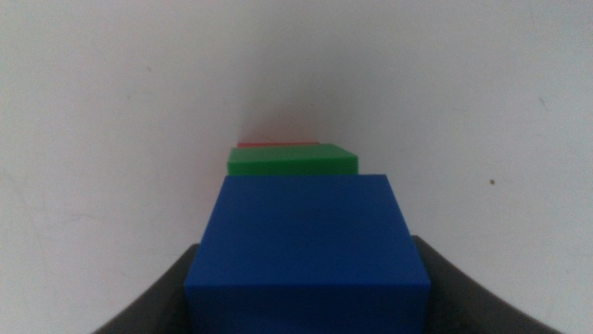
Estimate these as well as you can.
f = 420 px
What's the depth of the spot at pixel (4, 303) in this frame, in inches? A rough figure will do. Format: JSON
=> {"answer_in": 10}
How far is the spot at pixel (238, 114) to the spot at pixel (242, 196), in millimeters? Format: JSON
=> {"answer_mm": 122}
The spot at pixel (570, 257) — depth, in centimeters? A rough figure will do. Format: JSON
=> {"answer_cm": 30}
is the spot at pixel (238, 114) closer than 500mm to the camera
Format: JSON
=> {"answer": true}
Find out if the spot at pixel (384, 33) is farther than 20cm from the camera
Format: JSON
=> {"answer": true}
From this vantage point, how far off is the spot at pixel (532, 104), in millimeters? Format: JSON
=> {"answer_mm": 281}
